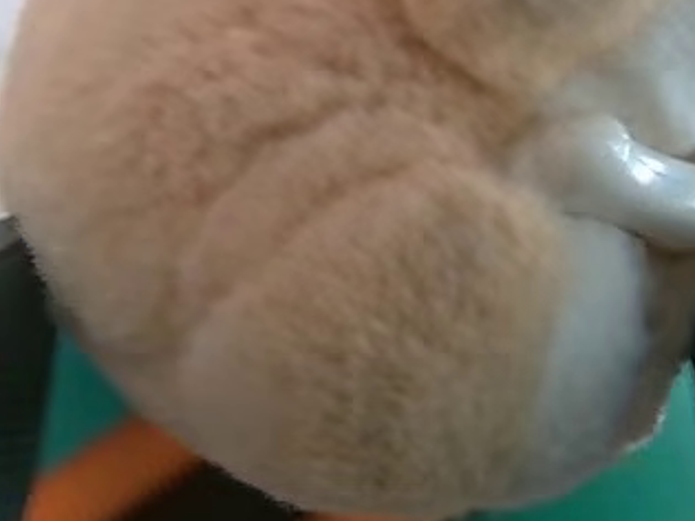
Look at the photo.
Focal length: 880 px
Give a pixel on a can, and its distance along the optical axis in mm. (Use null if it's out of view.)
Answer:
null
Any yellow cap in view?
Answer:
no
